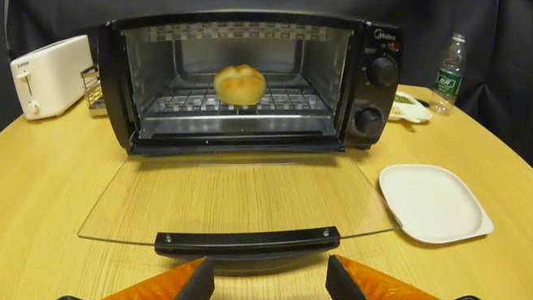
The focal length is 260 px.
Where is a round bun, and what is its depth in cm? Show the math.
Position in the image: (237, 79)
Endpoints: (214, 85), (265, 85)
Span in the image = 265 − 214 = 51 px
Actual span ≈ 6.3 cm
Distance = focal length × actual span / span in the image = 260 × 6.3 / 51 = 32.1 cm
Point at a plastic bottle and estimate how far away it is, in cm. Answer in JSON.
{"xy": [453, 65], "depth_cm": 40.4}
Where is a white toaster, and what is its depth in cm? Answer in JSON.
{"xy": [62, 89], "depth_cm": 35.5}
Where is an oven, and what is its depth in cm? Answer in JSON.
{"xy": [324, 57], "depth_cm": 31.8}
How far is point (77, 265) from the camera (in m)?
0.16
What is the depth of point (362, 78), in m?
0.25
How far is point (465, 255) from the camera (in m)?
0.19
